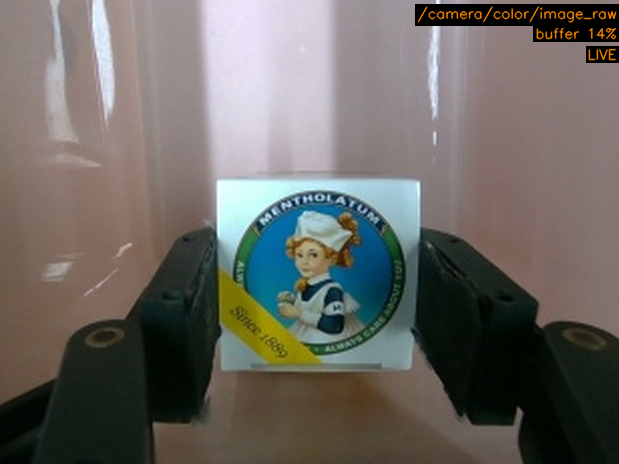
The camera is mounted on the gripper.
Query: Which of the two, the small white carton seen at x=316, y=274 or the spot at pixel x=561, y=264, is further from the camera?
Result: The spot at pixel x=561, y=264
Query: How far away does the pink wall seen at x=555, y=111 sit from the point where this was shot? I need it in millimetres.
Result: Roughly 204 mm
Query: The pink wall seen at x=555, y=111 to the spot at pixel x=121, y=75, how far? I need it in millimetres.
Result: Roughly 193 mm
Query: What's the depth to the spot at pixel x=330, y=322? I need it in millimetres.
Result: Roughly 97 mm
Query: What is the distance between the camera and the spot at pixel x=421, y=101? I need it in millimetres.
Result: Roughly 196 mm
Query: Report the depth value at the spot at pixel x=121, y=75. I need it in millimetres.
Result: Roughly 183 mm
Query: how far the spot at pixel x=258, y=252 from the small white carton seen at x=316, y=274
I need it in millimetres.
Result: Roughly 14 mm
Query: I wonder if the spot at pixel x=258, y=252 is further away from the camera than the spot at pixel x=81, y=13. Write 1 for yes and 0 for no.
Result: 0
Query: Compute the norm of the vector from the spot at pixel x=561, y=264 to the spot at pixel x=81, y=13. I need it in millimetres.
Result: Roughly 247 mm
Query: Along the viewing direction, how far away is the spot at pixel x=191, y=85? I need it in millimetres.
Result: Roughly 186 mm
